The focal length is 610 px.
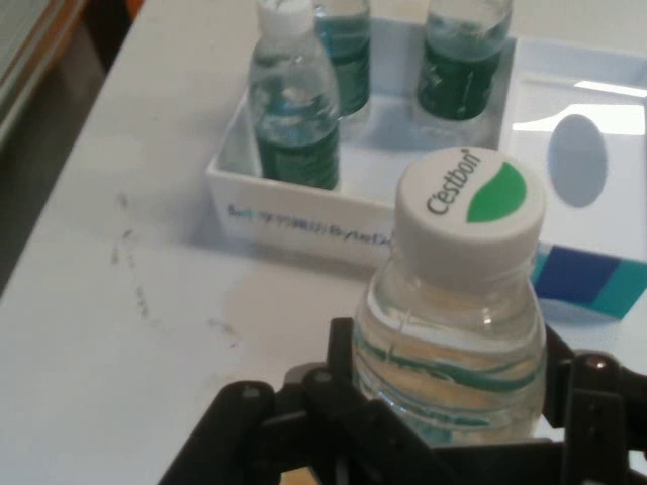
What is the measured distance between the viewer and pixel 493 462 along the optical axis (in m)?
0.110

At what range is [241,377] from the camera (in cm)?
42.1

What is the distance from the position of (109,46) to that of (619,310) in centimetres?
80.9

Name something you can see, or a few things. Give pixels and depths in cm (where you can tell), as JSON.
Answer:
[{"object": "box", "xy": [303, 226], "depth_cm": 44.4}, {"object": "held bottle", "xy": [451, 313]}]

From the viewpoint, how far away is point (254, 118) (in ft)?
1.325

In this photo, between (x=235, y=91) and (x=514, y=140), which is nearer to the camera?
(x=514, y=140)

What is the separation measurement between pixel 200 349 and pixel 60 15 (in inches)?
19.18

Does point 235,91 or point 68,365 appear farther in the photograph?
point 235,91

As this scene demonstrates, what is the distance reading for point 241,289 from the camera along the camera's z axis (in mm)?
460

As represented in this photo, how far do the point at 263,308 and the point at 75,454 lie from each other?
15.4cm

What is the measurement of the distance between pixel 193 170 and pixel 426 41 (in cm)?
21.9

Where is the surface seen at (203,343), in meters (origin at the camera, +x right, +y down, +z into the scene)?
(-0.086, 0.072, 0.436)

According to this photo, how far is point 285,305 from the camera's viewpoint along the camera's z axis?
45.1 cm

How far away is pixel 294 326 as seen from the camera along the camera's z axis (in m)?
0.442

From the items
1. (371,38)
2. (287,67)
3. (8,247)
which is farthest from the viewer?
(8,247)

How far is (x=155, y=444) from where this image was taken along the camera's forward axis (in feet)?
1.305

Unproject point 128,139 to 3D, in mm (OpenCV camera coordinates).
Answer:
(-174, -91, 549)

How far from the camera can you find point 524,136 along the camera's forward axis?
0.438 metres
